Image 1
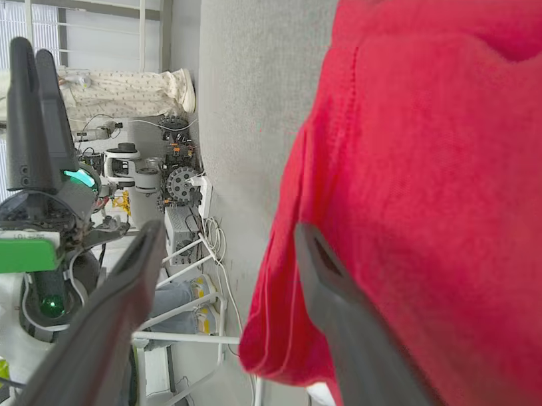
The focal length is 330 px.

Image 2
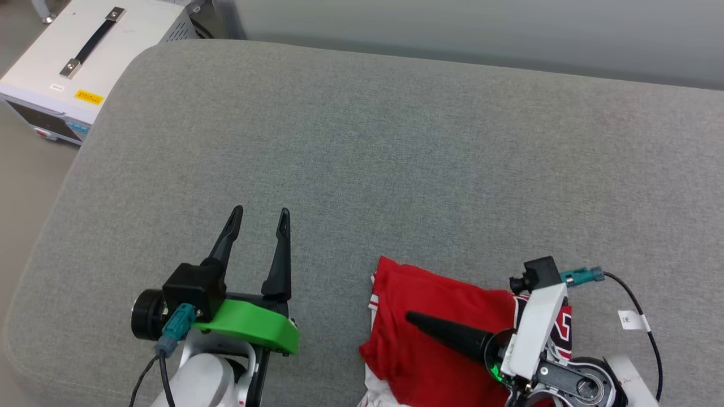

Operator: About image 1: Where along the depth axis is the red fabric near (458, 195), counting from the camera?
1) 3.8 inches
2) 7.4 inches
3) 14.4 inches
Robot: 1) 3.8 inches
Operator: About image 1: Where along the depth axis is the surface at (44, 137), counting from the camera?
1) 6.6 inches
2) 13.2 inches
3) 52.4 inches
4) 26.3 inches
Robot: 1) 6.6 inches
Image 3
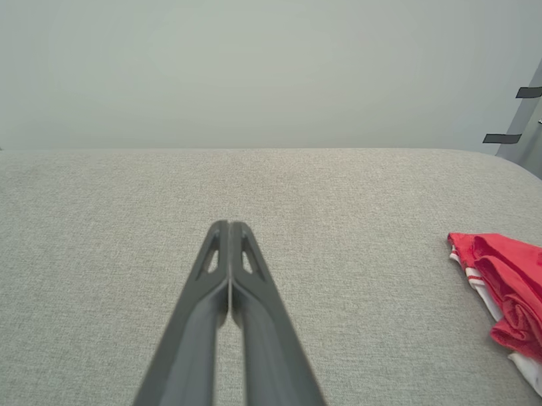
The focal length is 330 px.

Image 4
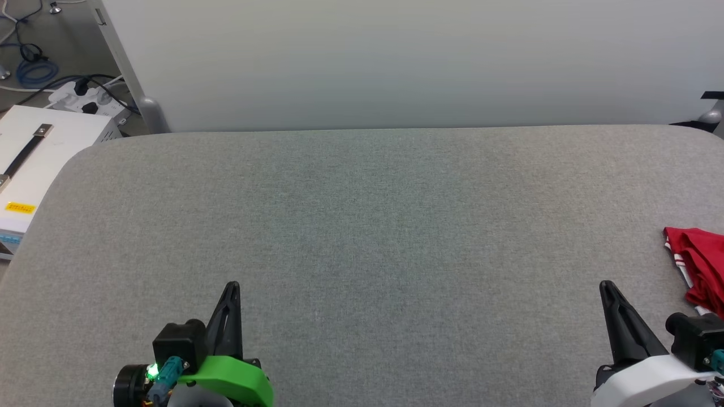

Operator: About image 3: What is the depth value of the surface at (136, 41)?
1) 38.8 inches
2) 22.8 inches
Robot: 2) 22.8 inches
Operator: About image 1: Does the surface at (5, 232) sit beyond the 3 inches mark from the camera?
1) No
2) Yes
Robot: 2) Yes
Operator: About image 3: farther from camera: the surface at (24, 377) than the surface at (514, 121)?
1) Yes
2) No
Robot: 2) No
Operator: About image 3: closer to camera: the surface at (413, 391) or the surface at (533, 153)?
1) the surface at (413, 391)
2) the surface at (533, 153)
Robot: 1) the surface at (413, 391)
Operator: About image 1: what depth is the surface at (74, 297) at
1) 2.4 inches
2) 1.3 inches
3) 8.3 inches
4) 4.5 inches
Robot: 3) 8.3 inches
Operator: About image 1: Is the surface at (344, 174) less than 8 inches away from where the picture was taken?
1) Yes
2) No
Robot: 1) Yes
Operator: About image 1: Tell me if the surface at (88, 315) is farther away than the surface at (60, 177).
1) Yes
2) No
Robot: 2) No
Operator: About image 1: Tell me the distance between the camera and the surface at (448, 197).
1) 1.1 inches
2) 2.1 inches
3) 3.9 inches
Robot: 3) 3.9 inches
